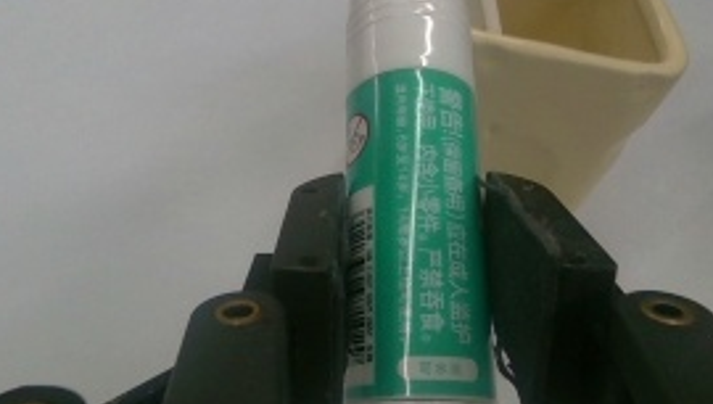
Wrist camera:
**How far off is the spot at [439, 278] from whoever took this picture (inches)? Digits only.**
3.3

**Estimate depth: the spot at [149, 223]. (Unit: inches) Digits only.**
8.9

**is the spot at [30, 202] behind the spot at [661, 43] depth-wise
(yes/no)**
Yes.

**What depth does the camera see the spot at [584, 355] at (inches)? Digits only.**
3.0

**Compute the depth of the spot at [532, 120] in camera coordinates. (Unit: inches) Digits only.**
6.8

**How far does the camera sit from the spot at [146, 368] (inches)? Digits only.**
7.5

**What's the spatial distance between the spot at [149, 223] and the spot at [661, 43] (inches)? Digits only.**
7.5

